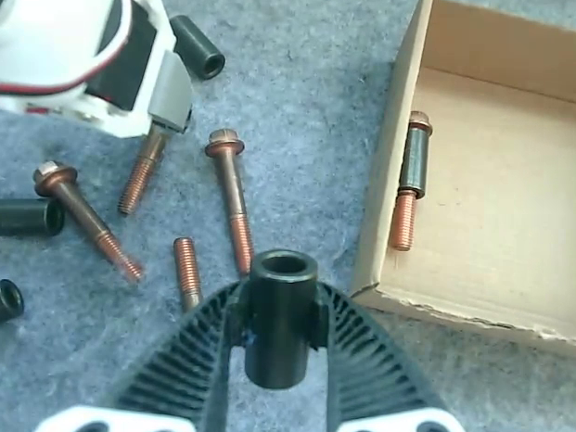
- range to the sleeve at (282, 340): 112 mm
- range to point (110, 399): 80 mm
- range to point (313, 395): 192 mm
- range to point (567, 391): 198 mm
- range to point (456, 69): 248 mm
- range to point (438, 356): 200 mm
